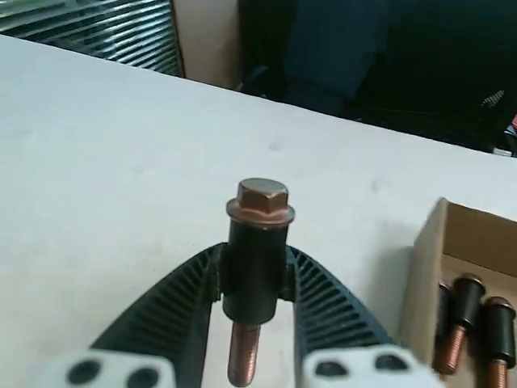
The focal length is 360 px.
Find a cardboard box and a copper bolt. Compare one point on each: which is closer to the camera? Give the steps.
Cardboard box: at (460, 240), depth ≈ 26.8 cm
Copper bolt: at (245, 335), depth ≈ 13.2 cm
Depths: 13.2 < 26.8
Closer: copper bolt
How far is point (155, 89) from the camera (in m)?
0.494
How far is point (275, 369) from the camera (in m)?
0.210
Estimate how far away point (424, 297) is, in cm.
20.8
